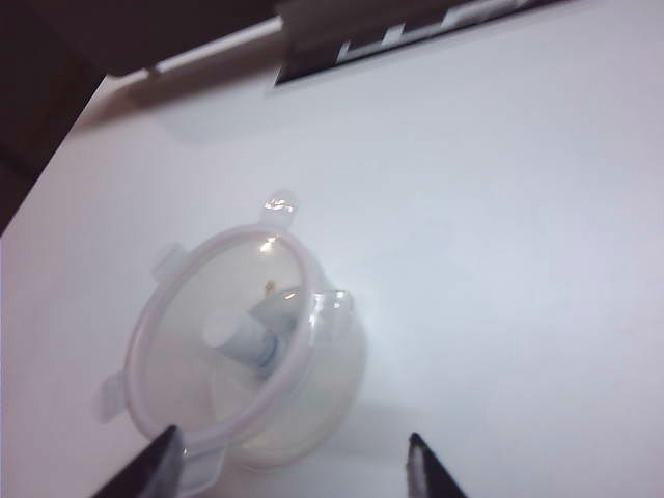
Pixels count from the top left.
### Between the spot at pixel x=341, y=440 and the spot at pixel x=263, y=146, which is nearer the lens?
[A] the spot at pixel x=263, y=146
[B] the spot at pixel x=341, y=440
[B]

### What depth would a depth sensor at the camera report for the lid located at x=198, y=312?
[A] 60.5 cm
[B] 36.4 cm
[B]

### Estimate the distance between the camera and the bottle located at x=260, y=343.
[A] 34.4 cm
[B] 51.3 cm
[A]

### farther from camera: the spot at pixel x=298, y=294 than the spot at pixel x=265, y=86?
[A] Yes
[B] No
[B]

